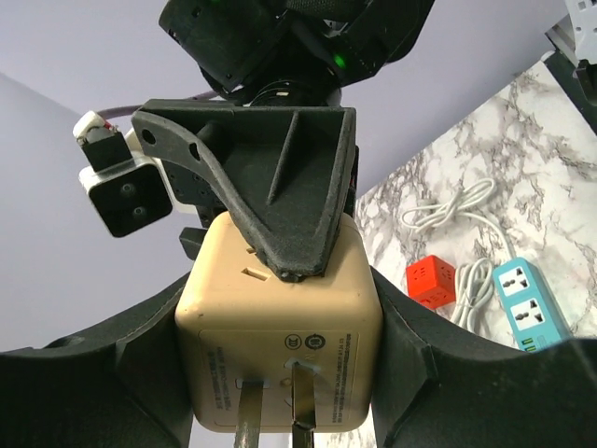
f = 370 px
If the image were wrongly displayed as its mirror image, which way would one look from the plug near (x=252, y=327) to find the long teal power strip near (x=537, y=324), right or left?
left

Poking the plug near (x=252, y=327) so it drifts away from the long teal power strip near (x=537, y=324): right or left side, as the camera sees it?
right

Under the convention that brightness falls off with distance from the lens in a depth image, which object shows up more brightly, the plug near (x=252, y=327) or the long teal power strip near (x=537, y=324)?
the plug

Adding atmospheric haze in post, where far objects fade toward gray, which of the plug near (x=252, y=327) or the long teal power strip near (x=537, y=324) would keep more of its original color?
the plug

